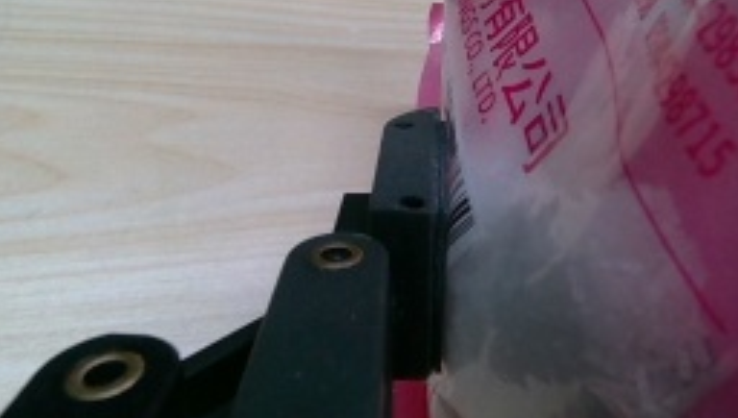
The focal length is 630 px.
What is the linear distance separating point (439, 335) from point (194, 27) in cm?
15.7

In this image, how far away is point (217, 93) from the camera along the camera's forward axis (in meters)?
0.194

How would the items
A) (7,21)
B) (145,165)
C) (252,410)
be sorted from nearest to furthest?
(252,410)
(145,165)
(7,21)

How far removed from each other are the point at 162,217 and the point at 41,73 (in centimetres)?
6.3

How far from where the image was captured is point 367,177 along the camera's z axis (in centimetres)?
18.2

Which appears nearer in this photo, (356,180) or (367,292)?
(367,292)

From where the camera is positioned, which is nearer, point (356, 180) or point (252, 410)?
point (252, 410)

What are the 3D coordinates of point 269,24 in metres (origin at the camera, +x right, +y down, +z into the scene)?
(-0.033, -0.063, 0.216)

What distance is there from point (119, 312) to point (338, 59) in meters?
0.105

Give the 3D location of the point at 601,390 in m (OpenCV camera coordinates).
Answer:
(0.023, 0.018, 0.062)

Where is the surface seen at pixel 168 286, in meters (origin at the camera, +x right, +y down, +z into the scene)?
(-0.046, 0.018, 0.155)

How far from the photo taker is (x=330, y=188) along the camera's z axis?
0.584 ft

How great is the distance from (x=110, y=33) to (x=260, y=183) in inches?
2.95

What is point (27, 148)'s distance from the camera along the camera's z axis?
0.174m

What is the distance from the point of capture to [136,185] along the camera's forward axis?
0.171 metres

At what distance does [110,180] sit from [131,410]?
0.119 meters

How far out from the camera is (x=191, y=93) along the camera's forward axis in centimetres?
19.2

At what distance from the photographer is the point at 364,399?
6.1 cm

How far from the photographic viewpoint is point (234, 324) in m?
0.152

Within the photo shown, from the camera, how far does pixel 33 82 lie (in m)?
0.187

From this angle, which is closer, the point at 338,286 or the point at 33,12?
the point at 338,286

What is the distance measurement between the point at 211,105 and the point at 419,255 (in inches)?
4.67

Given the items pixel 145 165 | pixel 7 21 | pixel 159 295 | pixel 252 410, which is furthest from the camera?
pixel 7 21
